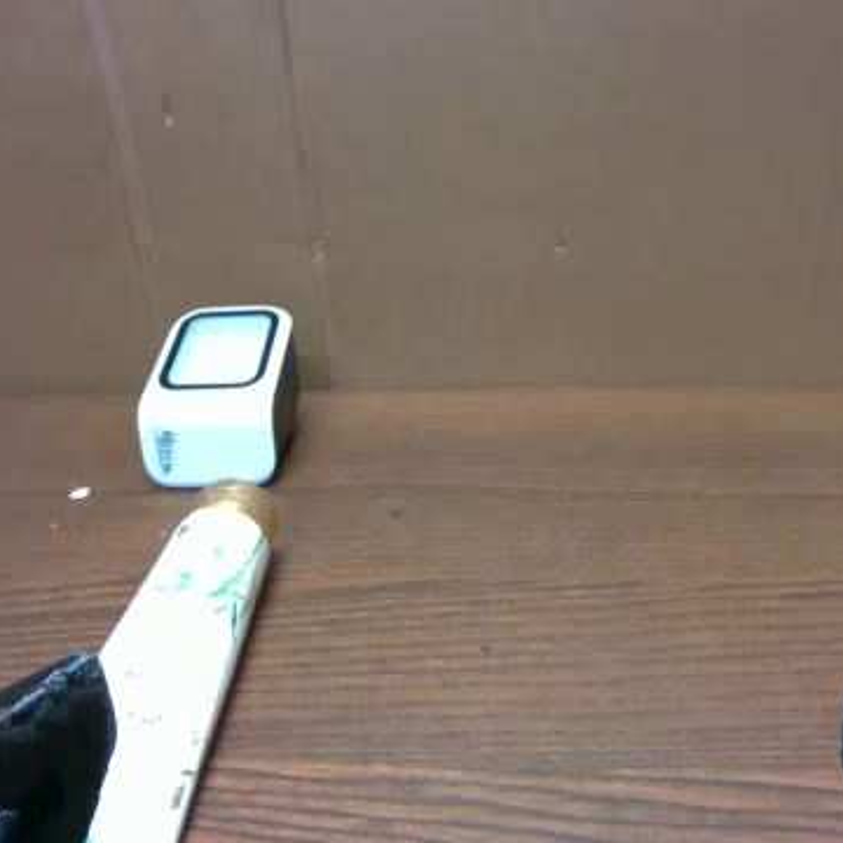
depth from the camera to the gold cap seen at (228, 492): 42.6 cm.
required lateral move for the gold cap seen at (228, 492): Left.
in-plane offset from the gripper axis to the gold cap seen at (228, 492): 13.9 cm left and 14.4 cm down.
